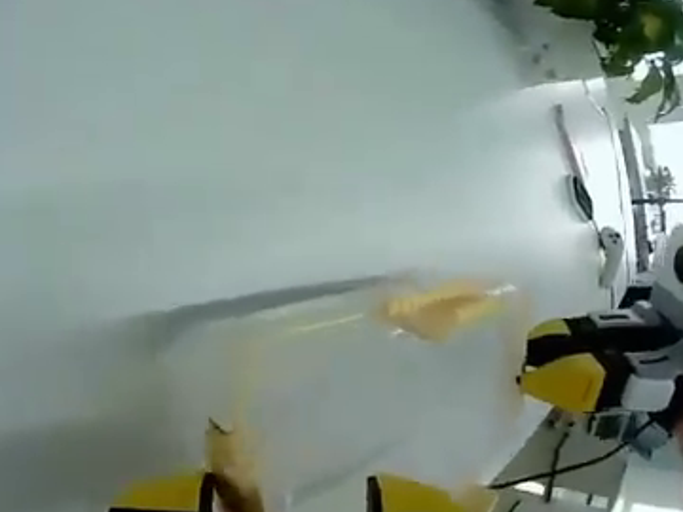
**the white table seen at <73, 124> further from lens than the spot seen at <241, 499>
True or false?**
True.

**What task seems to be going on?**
Robot grippers seem to be handling a clear, thin item with yellowish parts over a white surface.

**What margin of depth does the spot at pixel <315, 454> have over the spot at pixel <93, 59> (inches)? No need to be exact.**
2in.

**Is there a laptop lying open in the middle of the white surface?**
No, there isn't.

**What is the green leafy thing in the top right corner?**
A plant

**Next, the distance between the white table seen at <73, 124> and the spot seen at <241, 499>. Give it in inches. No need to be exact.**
6in.

